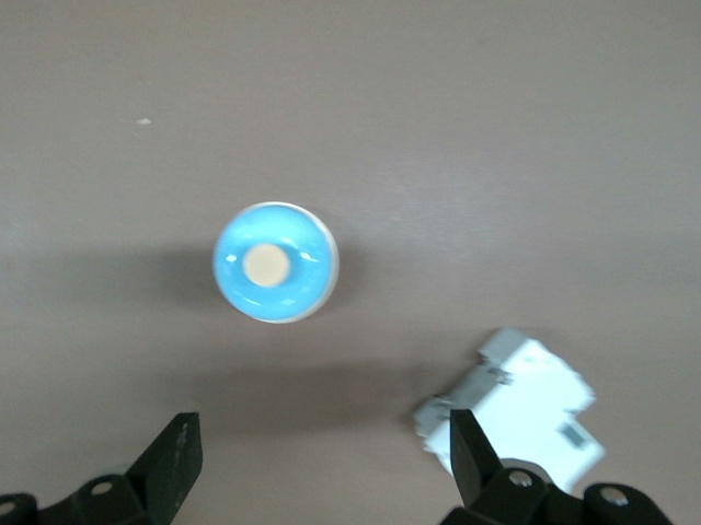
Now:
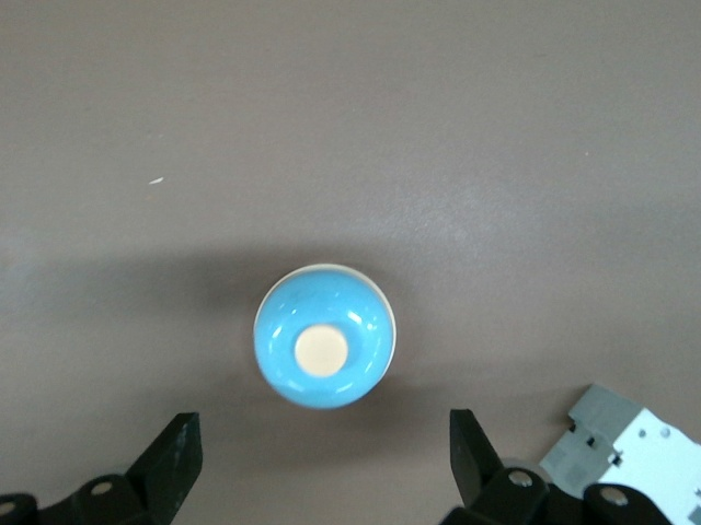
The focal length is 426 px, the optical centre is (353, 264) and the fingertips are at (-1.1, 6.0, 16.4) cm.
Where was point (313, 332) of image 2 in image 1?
[261, 249]
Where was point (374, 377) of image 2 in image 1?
[310, 301]
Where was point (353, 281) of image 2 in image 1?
[303, 217]
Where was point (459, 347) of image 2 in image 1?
[391, 290]
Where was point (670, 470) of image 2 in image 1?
[548, 390]
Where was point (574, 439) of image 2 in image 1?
[480, 369]
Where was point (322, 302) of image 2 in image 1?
[272, 227]
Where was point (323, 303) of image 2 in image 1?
[273, 228]
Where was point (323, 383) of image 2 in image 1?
[267, 293]
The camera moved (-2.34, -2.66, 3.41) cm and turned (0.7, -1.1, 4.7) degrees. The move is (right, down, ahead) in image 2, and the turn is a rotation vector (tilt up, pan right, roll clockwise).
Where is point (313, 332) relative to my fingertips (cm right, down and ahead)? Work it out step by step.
Same point in image 1: (261, 249)
Lens distortion: small
With the camera's turn undone = (261, 249) rotated by (-0.7, 1.1, -4.7) degrees = (269, 261)
Shift in y = 261 - 332 = -71 px
Pixels from centre = 261 - 264 = -3 px
Depth = (focal length * move down - pixels from centre * move ahead) / shift = (426 * (-2.66) - (-3) * 3.41) / (-71) = (-1133.16 - (-10.23)) / (-71) = -1122.93 / (-71) = 15.8 cm
Right of the camera = (x - centre x) * depth / focal length = (313 - 353) * 15.8 / 426 = -1.5 cm
Down from the camera = (y - centre y) * depth / focal length = (332 - 264) * 15.8 / 426 = 2.5 cm
Offset = (right, down, depth) - fingertips = (-1.5, 2.5, 15.8) - (-1.1, 6.0, 16.4) = (-0.4, -3.5, -0.6) cm
Would the fingertips close on that exact spot? no
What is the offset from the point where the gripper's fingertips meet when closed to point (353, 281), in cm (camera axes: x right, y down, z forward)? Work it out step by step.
Same point in image 1: (303, 217)
Lens distortion: small
With the camera's turn undone = (303, 217) rotated by (-0.7, 1.1, -4.7) degrees = (308, 226)
Shift in y = 226 - 281 = -55 px
Pixels from centre = 226 - 264 = -38 px
Depth = (focal length * move down - pixels from centre * move ahead) / shift = (426 * (-2.66) - (-38) * 3.41) / (-55) = (-1133.16 - (-129.58)) / (-55) = -1003.58 / (-55) = 18.2 cm
Right of the camera = (x - centre x) * depth / focal length = (353 - 353) * 18.2 / 426 = 0.0 cm
Down from the camera = (y - centre y) * depth / focal length = (281 - 264) * 18.2 / 426 = 0.7 cm
Offset = (right, down, depth) - fingertips = (0.0, 0.7, 18.2) - (-1.1, 6.0, 16.4) = (1.1, -5.3, 1.8) cm
Would the fingertips close on that exact spot? no
